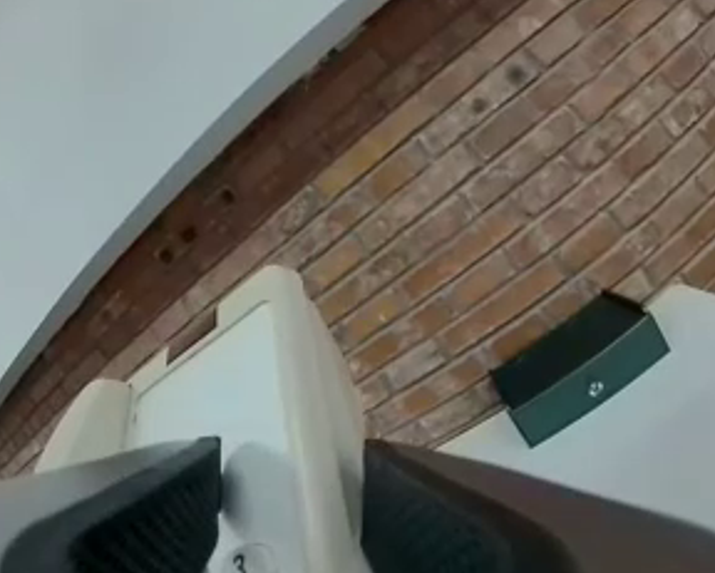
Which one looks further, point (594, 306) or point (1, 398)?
point (1, 398)

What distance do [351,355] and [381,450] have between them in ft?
2.027

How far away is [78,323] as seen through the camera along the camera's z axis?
80.7 cm

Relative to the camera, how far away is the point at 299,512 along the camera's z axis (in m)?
0.086

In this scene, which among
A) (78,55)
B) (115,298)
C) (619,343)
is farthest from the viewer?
(115,298)

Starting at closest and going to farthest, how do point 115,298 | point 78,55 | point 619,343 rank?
point 619,343 < point 78,55 < point 115,298

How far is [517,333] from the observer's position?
652mm

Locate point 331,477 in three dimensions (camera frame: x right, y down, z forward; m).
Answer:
(-0.006, 0.050, 0.093)

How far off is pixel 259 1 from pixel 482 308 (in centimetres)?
62.4

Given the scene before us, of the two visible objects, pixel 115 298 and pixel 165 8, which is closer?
pixel 165 8

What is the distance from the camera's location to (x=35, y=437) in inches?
36.70

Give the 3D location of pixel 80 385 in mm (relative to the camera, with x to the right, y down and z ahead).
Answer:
(-745, 288, 844)

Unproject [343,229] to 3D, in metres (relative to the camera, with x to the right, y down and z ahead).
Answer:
(-0.023, -0.102, 0.667)

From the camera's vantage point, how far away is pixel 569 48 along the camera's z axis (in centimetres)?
55.5

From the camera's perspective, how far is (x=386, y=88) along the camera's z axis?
2.007 ft

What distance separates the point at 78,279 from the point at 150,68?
1.425ft

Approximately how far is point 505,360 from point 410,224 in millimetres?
294

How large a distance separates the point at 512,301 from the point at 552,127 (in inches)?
11.83

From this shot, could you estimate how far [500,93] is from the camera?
1.927 feet

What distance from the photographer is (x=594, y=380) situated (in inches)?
19.69

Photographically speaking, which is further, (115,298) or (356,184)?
(115,298)

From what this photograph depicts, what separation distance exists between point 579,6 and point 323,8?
0.462 metres

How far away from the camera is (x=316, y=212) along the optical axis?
2.193 ft
